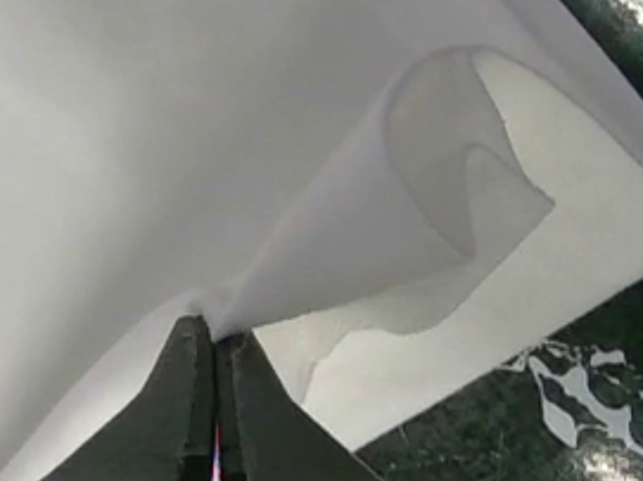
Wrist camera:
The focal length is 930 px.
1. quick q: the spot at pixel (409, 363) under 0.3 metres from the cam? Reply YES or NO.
YES
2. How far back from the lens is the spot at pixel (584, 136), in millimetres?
Around 195 millimetres
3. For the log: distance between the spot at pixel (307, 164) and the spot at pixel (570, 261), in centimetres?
Around 6.2 centimetres
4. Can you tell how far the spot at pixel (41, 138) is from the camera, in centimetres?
Around 20.8 centimetres
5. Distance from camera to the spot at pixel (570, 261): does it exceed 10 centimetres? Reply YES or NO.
YES
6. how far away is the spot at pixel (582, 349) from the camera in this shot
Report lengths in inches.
Around 8.9 inches
